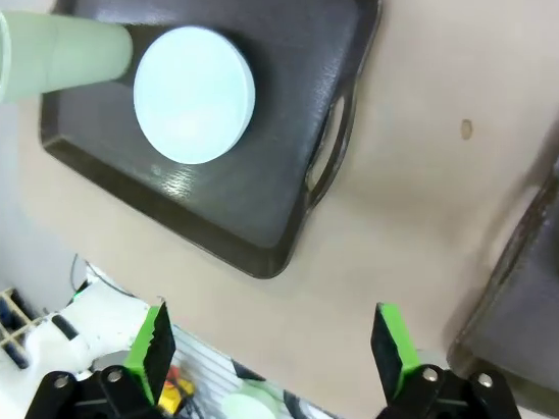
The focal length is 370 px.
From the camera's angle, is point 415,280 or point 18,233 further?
point 18,233

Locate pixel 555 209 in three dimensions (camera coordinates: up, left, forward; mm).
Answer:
(1, -219, 237)

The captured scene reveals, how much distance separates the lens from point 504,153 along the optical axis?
0.25m

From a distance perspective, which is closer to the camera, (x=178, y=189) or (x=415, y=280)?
(x=415, y=280)

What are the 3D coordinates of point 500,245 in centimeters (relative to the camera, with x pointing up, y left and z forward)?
(-2.9, -18.3, 26.9)

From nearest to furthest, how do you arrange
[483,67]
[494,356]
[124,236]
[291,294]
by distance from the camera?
[483,67] → [494,356] → [291,294] → [124,236]

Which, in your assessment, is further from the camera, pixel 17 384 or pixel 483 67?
pixel 17 384

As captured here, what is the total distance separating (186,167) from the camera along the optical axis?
393 millimetres

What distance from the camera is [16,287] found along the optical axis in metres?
2.64

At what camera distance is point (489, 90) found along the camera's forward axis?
0.24 m

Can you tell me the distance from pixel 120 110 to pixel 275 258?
0.26 meters

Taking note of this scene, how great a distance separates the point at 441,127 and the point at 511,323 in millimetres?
187

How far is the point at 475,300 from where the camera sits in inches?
11.58

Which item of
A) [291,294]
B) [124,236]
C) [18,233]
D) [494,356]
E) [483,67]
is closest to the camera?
[483,67]

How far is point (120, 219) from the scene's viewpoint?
0.48 metres

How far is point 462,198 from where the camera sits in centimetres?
27.3

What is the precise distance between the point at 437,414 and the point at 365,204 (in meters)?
0.22

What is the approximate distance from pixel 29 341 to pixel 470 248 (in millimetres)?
659

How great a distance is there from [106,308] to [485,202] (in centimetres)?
59.5

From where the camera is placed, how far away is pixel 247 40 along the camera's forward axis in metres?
0.31

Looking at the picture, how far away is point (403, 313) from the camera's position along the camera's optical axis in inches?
13.05

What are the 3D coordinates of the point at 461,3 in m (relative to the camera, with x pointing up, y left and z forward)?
(0.150, -0.136, 0.221)

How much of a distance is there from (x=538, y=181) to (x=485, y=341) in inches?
6.09
